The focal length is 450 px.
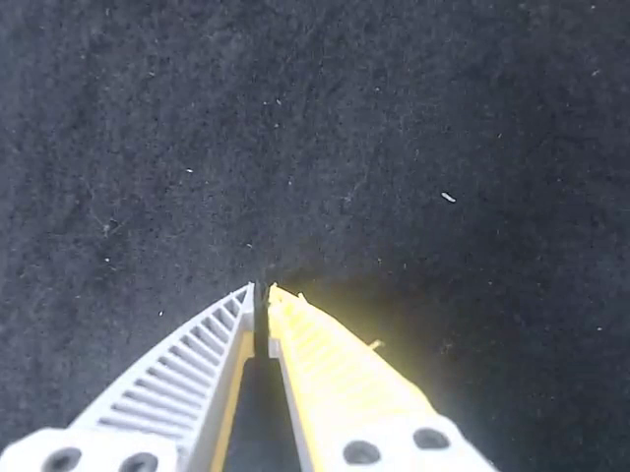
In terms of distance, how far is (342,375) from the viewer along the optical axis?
0.307 feet

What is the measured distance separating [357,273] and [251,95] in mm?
64

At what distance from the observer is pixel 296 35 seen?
141 mm

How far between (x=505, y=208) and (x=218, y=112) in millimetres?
93

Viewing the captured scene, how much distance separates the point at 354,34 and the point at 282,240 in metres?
0.068

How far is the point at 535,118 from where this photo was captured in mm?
138

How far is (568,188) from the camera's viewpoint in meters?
0.136

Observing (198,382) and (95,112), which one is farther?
(95,112)

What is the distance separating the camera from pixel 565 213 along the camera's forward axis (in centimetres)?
13.6

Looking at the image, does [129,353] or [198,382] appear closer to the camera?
[198,382]

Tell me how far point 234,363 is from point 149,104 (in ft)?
0.283

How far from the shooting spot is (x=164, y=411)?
8.1cm

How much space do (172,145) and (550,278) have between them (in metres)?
0.122

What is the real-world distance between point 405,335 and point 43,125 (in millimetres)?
129

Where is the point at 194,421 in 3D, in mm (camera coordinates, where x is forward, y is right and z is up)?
(80, -20, -34)

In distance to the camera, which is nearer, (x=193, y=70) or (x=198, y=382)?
(x=198, y=382)

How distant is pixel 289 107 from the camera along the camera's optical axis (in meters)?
0.140

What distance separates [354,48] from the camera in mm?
141

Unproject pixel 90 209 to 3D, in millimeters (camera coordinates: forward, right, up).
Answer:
(139, -66, 6)

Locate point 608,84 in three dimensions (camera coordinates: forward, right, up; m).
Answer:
(0.138, 0.094, 0.045)

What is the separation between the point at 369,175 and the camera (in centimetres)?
13.8
